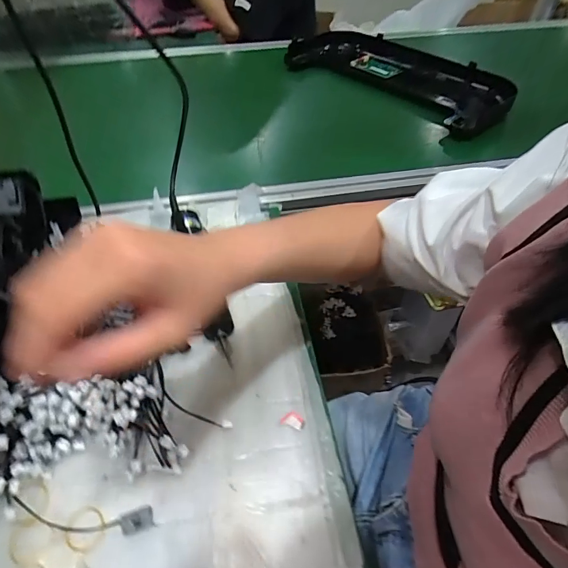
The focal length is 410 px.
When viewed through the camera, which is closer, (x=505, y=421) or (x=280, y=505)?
(x=505, y=421)

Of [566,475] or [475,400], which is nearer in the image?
[566,475]

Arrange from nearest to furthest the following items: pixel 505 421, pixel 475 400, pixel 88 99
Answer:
pixel 505 421 → pixel 475 400 → pixel 88 99

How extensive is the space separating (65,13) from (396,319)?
3.836 feet

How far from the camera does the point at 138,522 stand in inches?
12.60

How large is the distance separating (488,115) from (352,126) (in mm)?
307

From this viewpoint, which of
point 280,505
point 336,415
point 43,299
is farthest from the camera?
point 336,415

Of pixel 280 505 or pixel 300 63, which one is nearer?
pixel 280 505

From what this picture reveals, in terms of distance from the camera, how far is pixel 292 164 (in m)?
1.006

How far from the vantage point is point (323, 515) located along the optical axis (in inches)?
12.86

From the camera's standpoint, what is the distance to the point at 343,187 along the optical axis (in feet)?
2.044

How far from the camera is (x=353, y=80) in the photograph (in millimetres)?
875

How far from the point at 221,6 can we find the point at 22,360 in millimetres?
1195

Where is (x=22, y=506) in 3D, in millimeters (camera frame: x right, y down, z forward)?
(-211, 180, 328)

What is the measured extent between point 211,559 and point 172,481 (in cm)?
7.0

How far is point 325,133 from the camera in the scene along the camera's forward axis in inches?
36.60

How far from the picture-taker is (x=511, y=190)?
0.892 ft

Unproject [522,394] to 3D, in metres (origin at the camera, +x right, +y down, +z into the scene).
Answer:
(0.137, 0.063, 0.232)

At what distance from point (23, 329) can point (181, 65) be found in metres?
0.983

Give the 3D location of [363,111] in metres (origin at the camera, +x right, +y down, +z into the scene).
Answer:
(0.175, -0.379, 0.892)

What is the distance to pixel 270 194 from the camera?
61.2 centimetres

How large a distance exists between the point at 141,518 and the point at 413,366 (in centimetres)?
105.7

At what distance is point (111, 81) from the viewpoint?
1.078m
